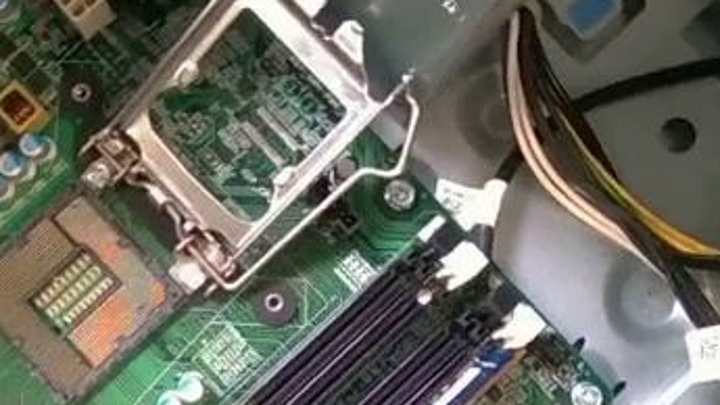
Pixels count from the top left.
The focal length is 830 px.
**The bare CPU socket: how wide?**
About 39 mm.

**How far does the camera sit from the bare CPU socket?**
About 215 mm.

